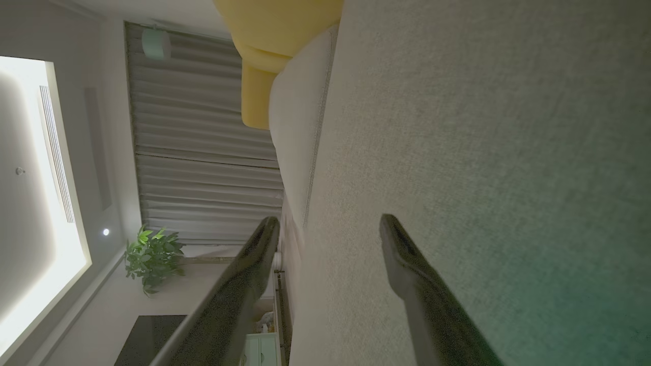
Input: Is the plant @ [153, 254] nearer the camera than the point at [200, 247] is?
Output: yes
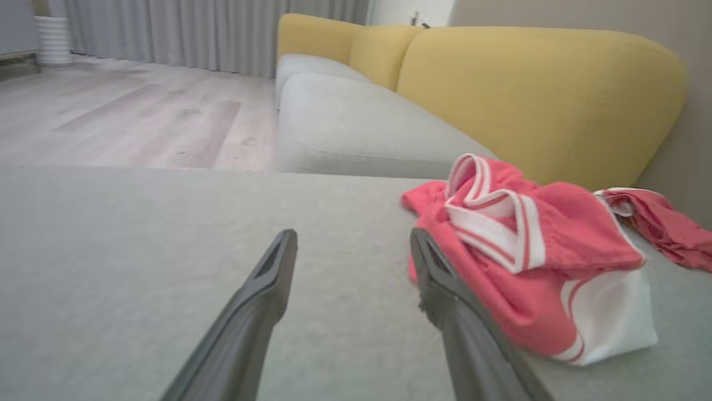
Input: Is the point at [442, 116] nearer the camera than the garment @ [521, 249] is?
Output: no
